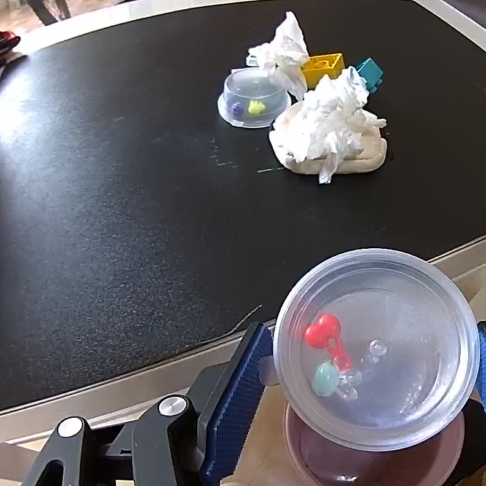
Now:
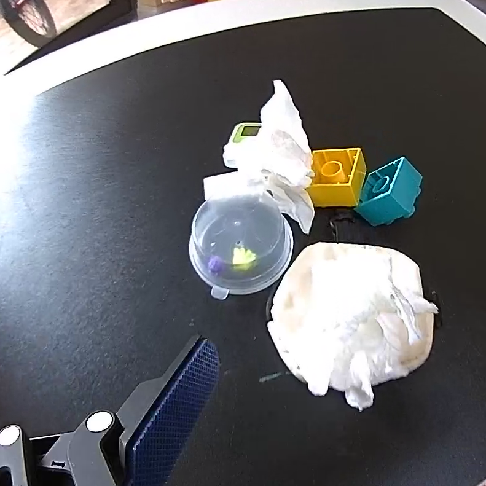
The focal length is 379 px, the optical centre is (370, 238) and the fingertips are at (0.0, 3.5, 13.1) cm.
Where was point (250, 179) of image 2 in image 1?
[265, 64]
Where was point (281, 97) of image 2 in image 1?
[290, 21]
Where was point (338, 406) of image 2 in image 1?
[314, 189]
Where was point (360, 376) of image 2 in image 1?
[331, 144]
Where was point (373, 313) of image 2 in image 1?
[341, 106]
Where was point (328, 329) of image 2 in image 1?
[309, 114]
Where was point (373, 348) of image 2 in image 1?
[340, 127]
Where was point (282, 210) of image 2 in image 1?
[286, 88]
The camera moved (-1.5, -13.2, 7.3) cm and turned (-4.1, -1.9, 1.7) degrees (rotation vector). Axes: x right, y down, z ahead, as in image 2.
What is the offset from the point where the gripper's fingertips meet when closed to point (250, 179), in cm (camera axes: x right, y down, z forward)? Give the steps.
In image 1: (265, 64)
Lens distortion: too large to triangulate
Depth ≈ 20.8 cm
Right of the camera ≈ -6.9 cm
Down from the camera ≈ -3.4 cm
Offset = (right, down, depth) - fingertips = (-6.9, -3.4, 20.8) - (0.0, 3.5, 13.1) = (-6.9, -6.9, 7.7) cm
Would the fingertips close on that exact spot? no
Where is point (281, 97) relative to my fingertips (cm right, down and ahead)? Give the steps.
In image 1: (290, 21)
Lens distortion: too large to triangulate
Depth ≈ 21.4 cm
Right of the camera ≈ -5.5 cm
Down from the camera ≈ -8.6 cm
Offset = (right, down, depth) - fingertips = (-5.5, -8.6, 21.4) - (0.0, 3.5, 13.1) = (-5.5, -12.1, 8.3) cm
Would the fingertips close on that exact spot? no
